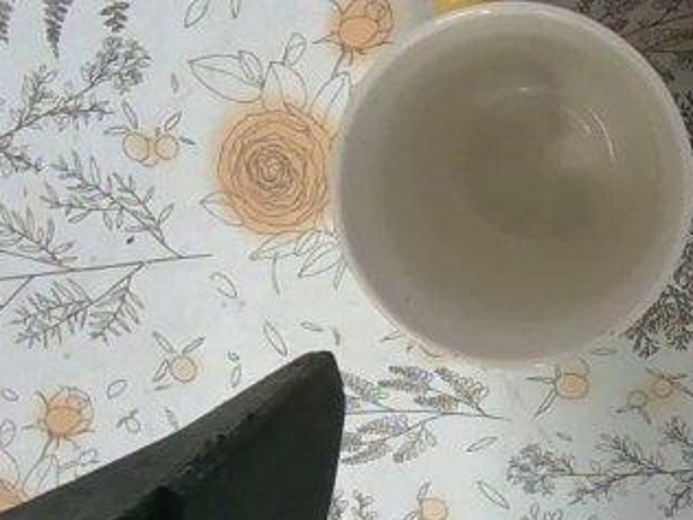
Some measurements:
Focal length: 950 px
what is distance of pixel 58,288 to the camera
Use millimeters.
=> 353
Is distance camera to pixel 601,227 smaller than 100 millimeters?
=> no
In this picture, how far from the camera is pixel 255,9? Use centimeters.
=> 32.0
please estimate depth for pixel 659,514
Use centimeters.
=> 30.9
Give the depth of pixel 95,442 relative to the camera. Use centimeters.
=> 35.9
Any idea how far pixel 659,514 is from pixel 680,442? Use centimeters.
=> 2.7
